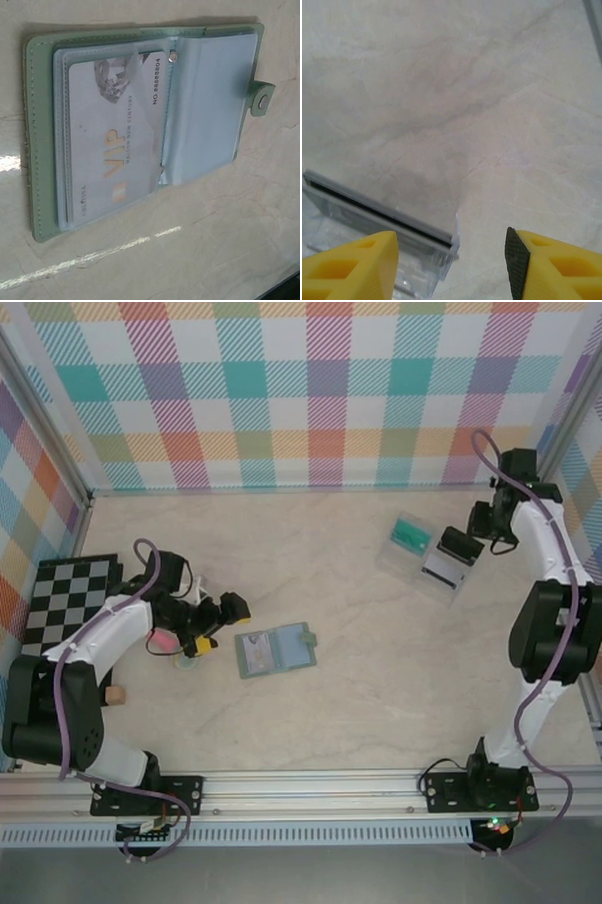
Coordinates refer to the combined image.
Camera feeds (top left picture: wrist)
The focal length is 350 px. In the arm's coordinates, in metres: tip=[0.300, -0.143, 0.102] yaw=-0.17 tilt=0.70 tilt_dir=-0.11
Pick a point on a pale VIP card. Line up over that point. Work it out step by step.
Pale VIP card: at (106, 156)
Going straight down, the gripper lands at: (31, 128)
Error right in the picture ≈ 0.033 m
Error up in the picture ≈ -0.025 m
Picture right, in the arm's axes = (cos(yaw), sin(yaw)) = (cos(-0.17), sin(-0.17)) = (0.986, -0.169)
Picture up, in the arm's axes = (-sin(yaw), cos(yaw)) = (0.169, 0.986)
Move = error right * picture right + error up * picture up = 0.033 * (0.986, -0.169) + (-0.025) * (0.169, 0.986) = (0.028, -0.030) m
New position = tip + move = (0.300, -0.143) + (0.028, -0.030) = (0.328, -0.173) m
Distance to move = sqrt(0.028^2 + (-0.030)^2) = 0.041 m
Lined up before moving (within 0.02 m)? 0.041 >= 0.02, so no
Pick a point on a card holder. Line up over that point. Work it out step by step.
Card holder: at (211, 108)
Going straight down, the gripper lands at: (31, 128)
Error right in the picture ≈ 0.109 m
Error up in the picture ≈ -0.021 m, after correcting for the viewing angle (in raw pixels, the point is above the landing spot)
Picture right, in the arm's axes = (cos(yaw), sin(yaw)) = (cos(-0.17), sin(-0.17)) = (0.986, -0.169)
Picture up, in the arm's axes = (-sin(yaw), cos(yaw)) = (0.169, 0.986)
Move = error right * picture right + error up * picture up = 0.109 * (0.986, -0.169) + (-0.021) * (0.169, 0.986) = (0.104, -0.039) m
New position = tip + move = (0.300, -0.143) + (0.104, -0.039) = (0.404, -0.182) m
Distance to move = sqrt(0.104^2 + (-0.039)^2) = 0.111 m
Lined up before moving (within 0.02 m)? 0.111 >= 0.02, so no
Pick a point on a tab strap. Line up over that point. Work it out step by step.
Tab strap: at (262, 98)
Going straight down, the gripper lands at: (31, 128)
Error right in the picture ≈ 0.138 m
Error up in the picture ≈ -0.017 m, after correcting for the viewing angle (in raw pixels, the point is above the landing spot)
Picture right, in the arm's axes = (cos(yaw), sin(yaw)) = (cos(-0.17), sin(-0.17)) = (0.986, -0.169)
Picture up, in the arm's axes = (-sin(yaw), cos(yaw)) = (0.169, 0.986)
Move = error right * picture right + error up * picture up = 0.138 * (0.986, -0.169) + (-0.017) * (0.169, 0.986) = (0.133, -0.040) m
New position = tip + move = (0.300, -0.143) + (0.133, -0.040) = (0.433, -0.183) m
Distance to move = sqrt(0.133^2 + (-0.040)^2) = 0.139 m
Lined up before moving (within 0.02 m)? 0.139 >= 0.02, so no
